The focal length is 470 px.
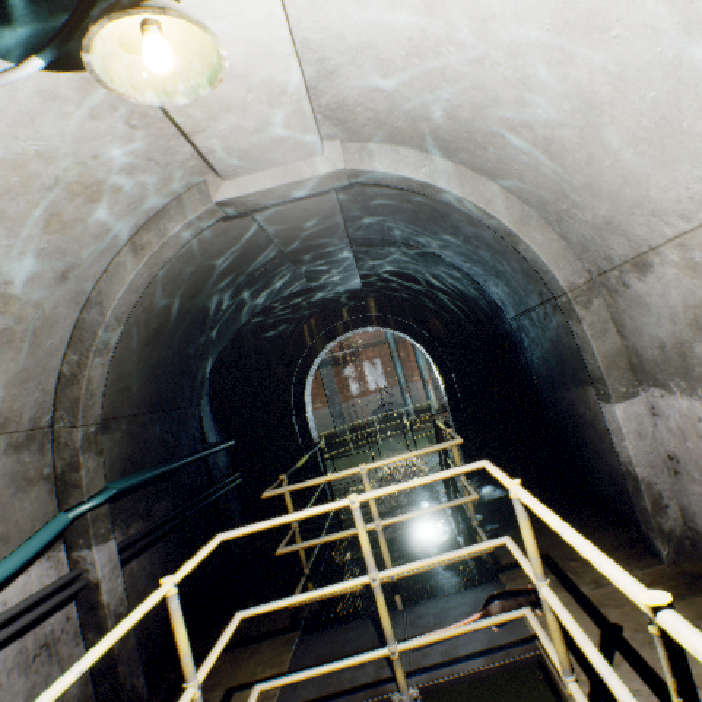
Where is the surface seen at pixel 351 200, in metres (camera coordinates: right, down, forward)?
(0.02, -1.59, 4.95)

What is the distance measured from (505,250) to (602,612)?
10.5 ft

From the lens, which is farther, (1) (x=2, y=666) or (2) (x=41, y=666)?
(2) (x=41, y=666)

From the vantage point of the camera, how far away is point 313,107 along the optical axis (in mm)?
3265

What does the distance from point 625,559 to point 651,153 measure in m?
3.09

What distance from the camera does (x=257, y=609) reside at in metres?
3.02

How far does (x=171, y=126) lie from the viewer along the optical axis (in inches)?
122

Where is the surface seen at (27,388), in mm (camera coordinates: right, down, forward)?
(-2279, 268, 3530)

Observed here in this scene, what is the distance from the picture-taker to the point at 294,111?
10.1ft

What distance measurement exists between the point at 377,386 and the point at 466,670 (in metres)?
22.7

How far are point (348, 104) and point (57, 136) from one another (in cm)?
175

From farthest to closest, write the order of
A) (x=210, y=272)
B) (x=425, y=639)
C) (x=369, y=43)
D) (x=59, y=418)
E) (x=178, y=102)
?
(x=210, y=272)
(x=59, y=418)
(x=425, y=639)
(x=369, y=43)
(x=178, y=102)

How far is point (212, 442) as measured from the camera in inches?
267

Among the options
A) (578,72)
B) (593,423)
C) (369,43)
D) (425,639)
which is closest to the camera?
(578,72)

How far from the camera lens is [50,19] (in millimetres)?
2171

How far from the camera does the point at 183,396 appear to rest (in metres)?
6.07

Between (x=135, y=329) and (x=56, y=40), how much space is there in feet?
10.3

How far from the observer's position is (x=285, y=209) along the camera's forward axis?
15.0 ft

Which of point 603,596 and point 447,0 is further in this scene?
point 603,596

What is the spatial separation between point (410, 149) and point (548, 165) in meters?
1.16

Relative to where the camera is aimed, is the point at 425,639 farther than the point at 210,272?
No

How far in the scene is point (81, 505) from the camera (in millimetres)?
3698

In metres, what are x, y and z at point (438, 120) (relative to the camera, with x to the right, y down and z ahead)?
(0.62, -1.59, 3.18)
